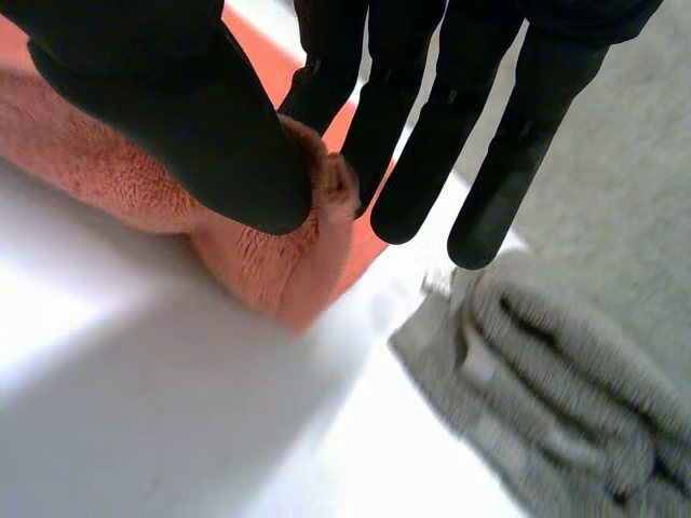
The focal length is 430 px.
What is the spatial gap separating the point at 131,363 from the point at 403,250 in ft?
0.791

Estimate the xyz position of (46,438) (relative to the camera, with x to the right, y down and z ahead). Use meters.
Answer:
(-0.091, 0.057, 0.130)

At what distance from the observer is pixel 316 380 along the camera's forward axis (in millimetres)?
211

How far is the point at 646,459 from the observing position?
23.7 cm

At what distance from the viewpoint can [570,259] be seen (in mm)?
625

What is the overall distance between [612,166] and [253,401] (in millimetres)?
582

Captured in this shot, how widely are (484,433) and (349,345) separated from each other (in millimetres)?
92

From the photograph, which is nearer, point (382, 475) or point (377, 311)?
point (382, 475)

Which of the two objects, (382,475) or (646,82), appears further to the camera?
(646,82)

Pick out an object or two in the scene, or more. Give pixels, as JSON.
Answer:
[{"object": "orange towel", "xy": [269, 269]}]

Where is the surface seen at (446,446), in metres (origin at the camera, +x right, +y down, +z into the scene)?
(0.058, 0.106, 0.236)

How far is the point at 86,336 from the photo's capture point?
15.7 centimetres

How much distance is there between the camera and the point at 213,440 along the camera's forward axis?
0.161 m

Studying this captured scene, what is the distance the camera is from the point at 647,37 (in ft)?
1.662

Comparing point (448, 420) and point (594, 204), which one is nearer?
point (448, 420)

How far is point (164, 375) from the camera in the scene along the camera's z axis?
0.166 m

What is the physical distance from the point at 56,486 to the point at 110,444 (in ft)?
0.059

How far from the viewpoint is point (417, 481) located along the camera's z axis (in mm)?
208
